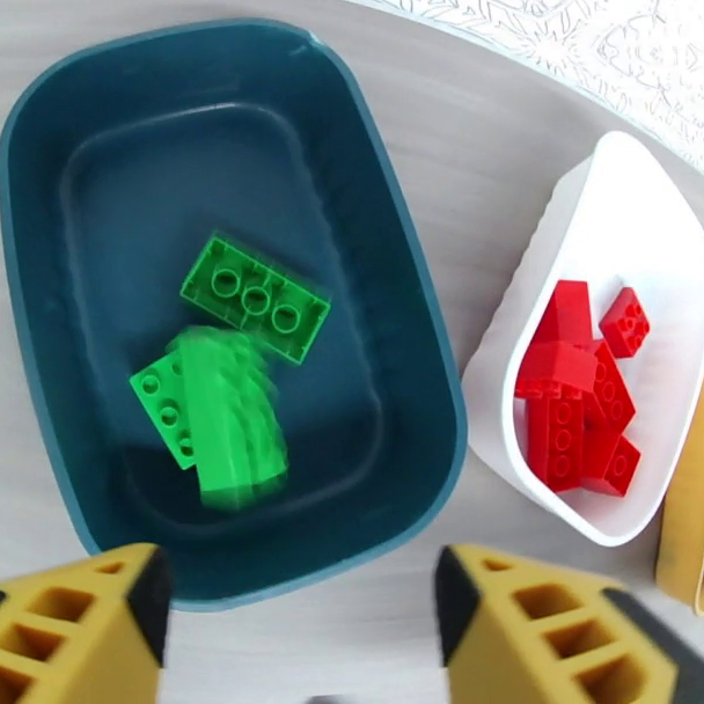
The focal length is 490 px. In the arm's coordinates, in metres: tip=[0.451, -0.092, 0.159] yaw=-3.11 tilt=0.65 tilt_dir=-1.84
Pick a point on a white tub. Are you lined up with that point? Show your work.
White tub: pixel (666, 265)
Where the gripper would land if lowered straight down: (233, 493)
Error right in the image ≈ 0.309 m
Error up in the image ≈ 0.128 m
Image right, in the arm's axes = (cos(yaw), sin(yaw)) = (cos(-3.11), sin(-3.11)) = (-1.000, -0.032)
Image up, in the arm's axes = (-sin(yaw), cos(yaw)) = (0.032, -1.000)
Move = error right × image right + error up × image up = 0.309 × (-1.000, -0.032) + 0.128 × (0.032, -1.000) = (-0.305, -0.138) m
Target = tip + move = (0.451, -0.092) + (-0.305, -0.138) = (0.146, -0.230) m
Distance to move = √((-0.305)² + (-0.138)²) = 0.335 m
Lined up (within 0.02 m)? 0.335 ≥ 0.02, so no
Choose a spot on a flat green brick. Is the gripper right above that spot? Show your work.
Flat green brick: pixel (256, 298)
Where the gripper would land if lowered straight down: (233, 493)
Error right in the image ≈ 0.011 m
Error up in the image ≈ 0.084 m
Image right, in the arm's axes = (cos(yaw), sin(yaw)) = (cos(-3.11), sin(-3.11)) = (-1.000, -0.032)
Image up, in the arm's axes = (-sin(yaw), cos(yaw)) = (0.032, -1.000)
Move = error right × image right + error up × image up = 0.011 × (-1.000, -0.032) + 0.084 × (0.032, -1.000) = (-0.008, -0.084) m
Target = tip + move = (0.451, -0.092) + (-0.008, -0.084) = (0.443, -0.176) m
Distance to move = √((-0.008)² + (-0.084)²) = 0.084 m
Lined up (within 0.02 m)? 0.084 ≥ 0.02, so no
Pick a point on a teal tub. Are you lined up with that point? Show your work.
Teal tub: pixel (42, 347)
Where the gripper would land if lowered straight down: (233, 493)
Error right in the image ≈ -0.077 m
Error up in the image ≈ 0.055 m
Image right, in the arm's axes = (cos(yaw), sin(yaw)) = (cos(-3.11), sin(-3.11)) = (-1.000, -0.032)
Image up, in the arm's axes = (-sin(yaw), cos(yaw)) = (0.032, -1.000)
Move = error right × image right + error up × image up = -0.077 × (-1.000, -0.032) + 0.055 × (0.032, -1.000) = (0.079, -0.053) m
Target = tip + move = (0.451, -0.092) + (0.079, -0.053) = (0.530, -0.145) m
Distance to move = √(0.079² + (-0.053)²) = 0.095 m
Lined up (within 0.02 m)? 0.095 ≥ 0.02, so no
